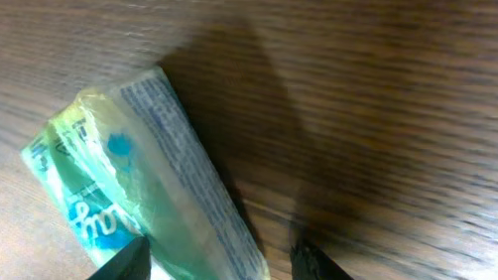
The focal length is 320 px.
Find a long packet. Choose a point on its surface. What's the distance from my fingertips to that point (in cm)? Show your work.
Where the fingertips would meet: pixel (220, 254), depth: about 9.5 cm
Long packet: pixel (115, 156), depth: about 7.8 cm
Forward = object depth - fingertip depth = 7.8 - 9.5 = -1.7 cm
Right of the fingertips: about -2.5 cm
Down from the fingertips: about -3.0 cm
Distance = sqrt(forward^2 + right^2 + down^2) = sqrt((-1.7)^2 + (-2.5)^2 + (-3.0)^2) = 4.3 cm
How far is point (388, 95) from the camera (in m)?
0.069
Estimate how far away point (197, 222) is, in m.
0.087
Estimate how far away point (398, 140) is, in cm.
7.1
